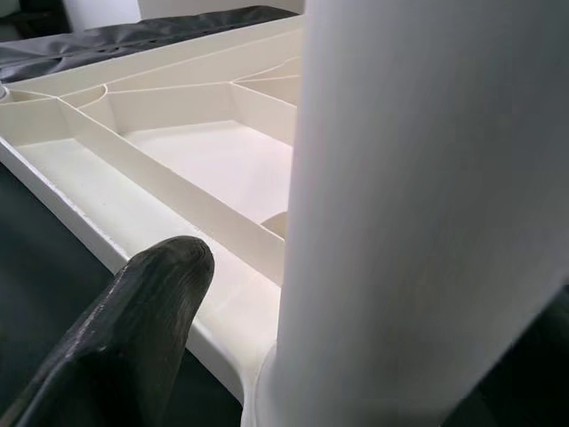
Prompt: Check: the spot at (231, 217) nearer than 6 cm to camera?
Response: No

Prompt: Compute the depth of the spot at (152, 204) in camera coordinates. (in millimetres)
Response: 195 mm

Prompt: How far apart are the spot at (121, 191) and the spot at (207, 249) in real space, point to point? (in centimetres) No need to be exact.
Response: 13 cm

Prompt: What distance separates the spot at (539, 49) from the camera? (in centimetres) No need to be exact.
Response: 4 cm

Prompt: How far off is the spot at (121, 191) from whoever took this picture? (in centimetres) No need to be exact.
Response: 21 cm

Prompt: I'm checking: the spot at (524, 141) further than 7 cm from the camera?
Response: No

